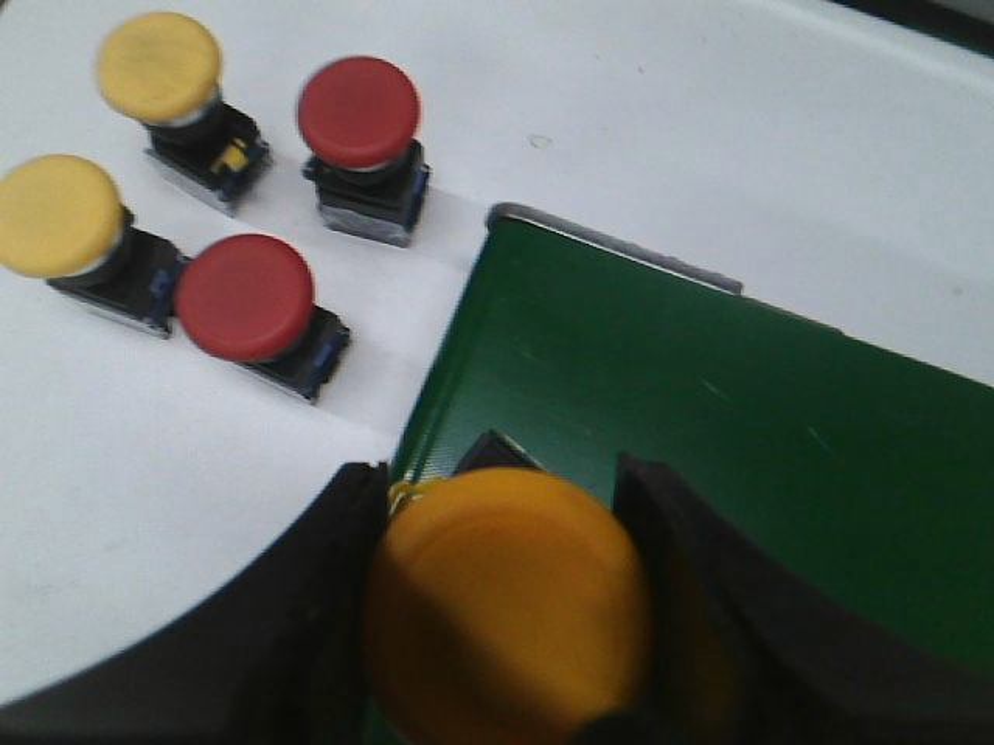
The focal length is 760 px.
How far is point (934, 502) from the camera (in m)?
0.218
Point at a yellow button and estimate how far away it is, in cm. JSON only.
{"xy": [160, 58], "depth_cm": 23.4}
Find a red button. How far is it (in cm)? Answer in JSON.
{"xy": [357, 109], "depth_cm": 23.4}
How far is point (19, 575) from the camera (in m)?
0.262
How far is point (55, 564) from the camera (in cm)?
26.3
